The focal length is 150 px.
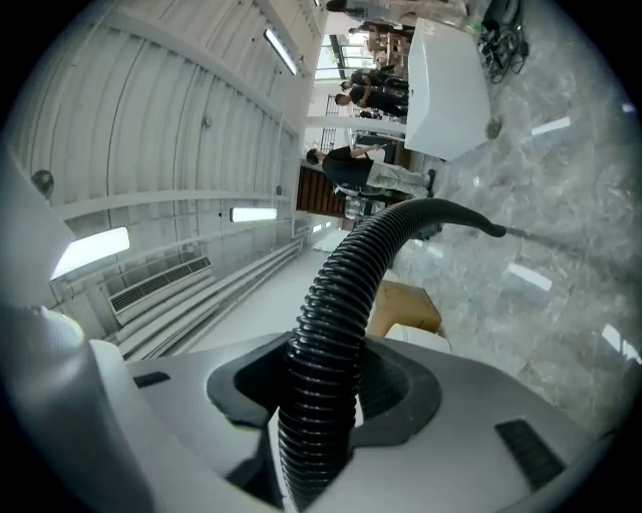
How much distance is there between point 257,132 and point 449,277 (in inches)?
138.04

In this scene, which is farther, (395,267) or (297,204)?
(297,204)

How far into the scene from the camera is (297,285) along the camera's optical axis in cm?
305.3

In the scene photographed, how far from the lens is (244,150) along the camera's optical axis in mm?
2021

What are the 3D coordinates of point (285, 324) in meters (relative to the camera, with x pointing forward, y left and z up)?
(2.036, 0.539, -0.940)

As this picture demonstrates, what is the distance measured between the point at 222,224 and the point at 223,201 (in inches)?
13.76

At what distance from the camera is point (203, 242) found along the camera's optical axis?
1.77 meters

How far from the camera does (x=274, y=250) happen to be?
3.33 m

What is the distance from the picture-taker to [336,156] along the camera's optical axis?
1.74 meters

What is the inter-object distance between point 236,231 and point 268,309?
4.629 feet

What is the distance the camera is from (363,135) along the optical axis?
10.523 ft

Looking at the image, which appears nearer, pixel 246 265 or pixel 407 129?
pixel 407 129

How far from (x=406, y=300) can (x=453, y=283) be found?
46.7 centimetres

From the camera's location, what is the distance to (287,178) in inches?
139.21

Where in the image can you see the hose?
(346,292)

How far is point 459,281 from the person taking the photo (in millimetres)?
1001

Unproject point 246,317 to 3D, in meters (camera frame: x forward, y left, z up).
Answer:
(2.035, 1.143, -0.874)

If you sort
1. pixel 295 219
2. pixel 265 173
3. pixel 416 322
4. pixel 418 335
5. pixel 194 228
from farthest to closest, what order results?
pixel 295 219
pixel 265 173
pixel 194 228
pixel 416 322
pixel 418 335
